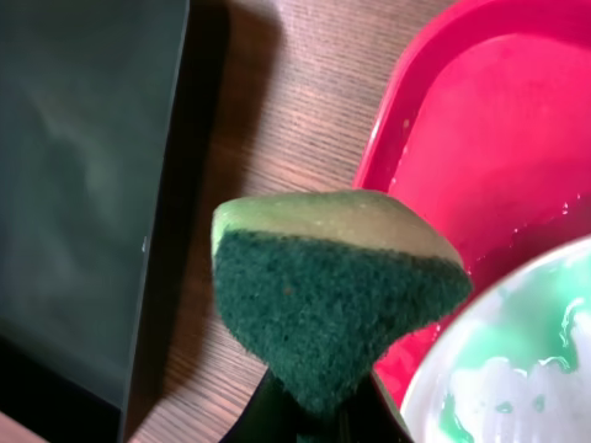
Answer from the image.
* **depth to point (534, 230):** 15.4cm
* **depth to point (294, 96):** 18.3cm
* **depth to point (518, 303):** 14.4cm
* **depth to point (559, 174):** 14.7cm
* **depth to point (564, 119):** 14.3cm
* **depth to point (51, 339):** 27.7cm
